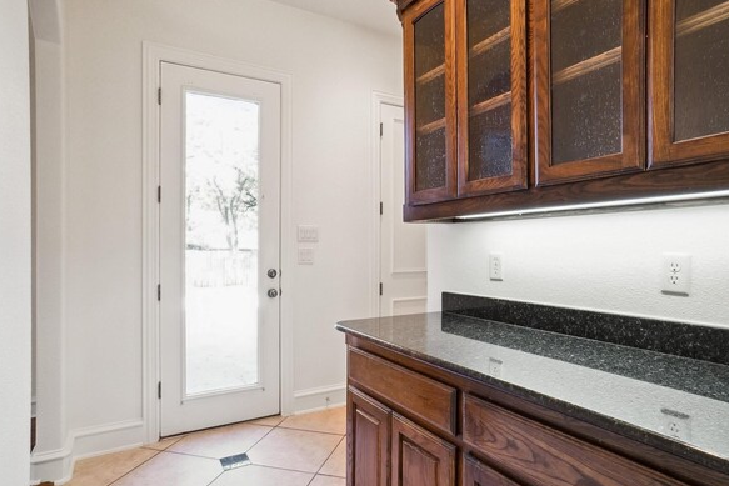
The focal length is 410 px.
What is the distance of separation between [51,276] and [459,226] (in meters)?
2.06

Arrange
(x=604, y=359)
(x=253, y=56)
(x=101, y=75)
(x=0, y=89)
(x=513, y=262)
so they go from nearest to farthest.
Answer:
(x=0, y=89) < (x=604, y=359) < (x=513, y=262) < (x=101, y=75) < (x=253, y=56)

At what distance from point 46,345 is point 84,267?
0.46m

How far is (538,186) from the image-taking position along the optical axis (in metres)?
1.27

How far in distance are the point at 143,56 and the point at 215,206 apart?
987 mm

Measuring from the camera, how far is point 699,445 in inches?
25.7

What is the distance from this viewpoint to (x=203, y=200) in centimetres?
269

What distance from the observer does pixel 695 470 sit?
2.18ft

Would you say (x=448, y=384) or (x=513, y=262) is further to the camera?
(x=513, y=262)

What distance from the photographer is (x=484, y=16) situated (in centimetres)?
147

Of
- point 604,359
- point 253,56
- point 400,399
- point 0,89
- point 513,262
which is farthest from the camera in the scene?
point 253,56

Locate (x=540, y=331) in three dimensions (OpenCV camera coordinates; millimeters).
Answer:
(638, 321, 1497)

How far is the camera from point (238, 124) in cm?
281

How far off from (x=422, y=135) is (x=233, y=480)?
194 centimetres

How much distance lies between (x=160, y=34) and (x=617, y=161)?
2.67 metres

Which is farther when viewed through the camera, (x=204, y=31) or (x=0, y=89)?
(x=204, y=31)

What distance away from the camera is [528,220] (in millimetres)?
1600

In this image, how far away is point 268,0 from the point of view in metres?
2.89

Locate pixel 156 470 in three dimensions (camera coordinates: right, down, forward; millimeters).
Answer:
(-1112, 1219, 2206)

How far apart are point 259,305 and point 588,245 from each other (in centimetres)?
212

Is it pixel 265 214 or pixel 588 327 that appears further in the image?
pixel 265 214

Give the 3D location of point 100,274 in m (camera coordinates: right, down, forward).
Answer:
(-1.53, 0.18, 2.40)

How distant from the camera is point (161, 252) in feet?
8.39
